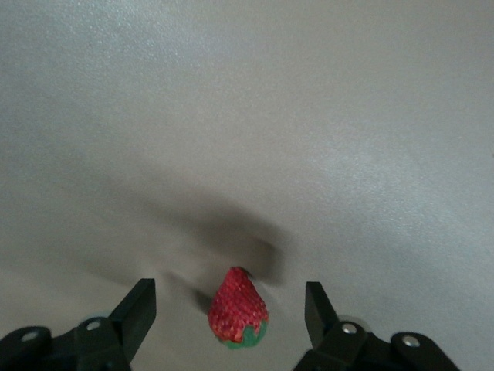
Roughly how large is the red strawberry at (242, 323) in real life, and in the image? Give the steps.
Physical span ~ 3.4 cm
Endpoints: (220, 286), (255, 344)
Span in pixels = sqrt((255 - 220)**2 + (344 - 286)**2) = 68 px
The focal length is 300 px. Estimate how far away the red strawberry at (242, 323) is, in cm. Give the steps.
Distance = focal length * physical span / span in pixels = 300 * 3.4 / 68 = 15.0 cm
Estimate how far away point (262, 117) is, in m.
0.151
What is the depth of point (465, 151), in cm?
16.2
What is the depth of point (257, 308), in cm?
15.2
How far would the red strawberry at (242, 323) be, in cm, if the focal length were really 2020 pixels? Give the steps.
Distance = focal length * physical span / span in pixels = 2020 * 3.4 / 68 = 101.0 cm
